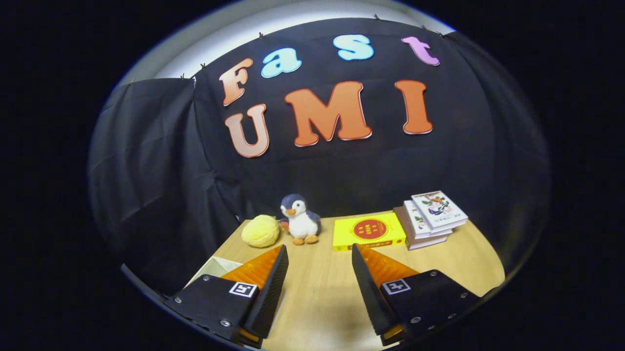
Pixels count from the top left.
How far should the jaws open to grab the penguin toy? Around 116 millimetres.
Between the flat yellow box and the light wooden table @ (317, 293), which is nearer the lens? The light wooden table.
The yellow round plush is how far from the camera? Around 567 millimetres.
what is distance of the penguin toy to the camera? Around 582 millimetres.
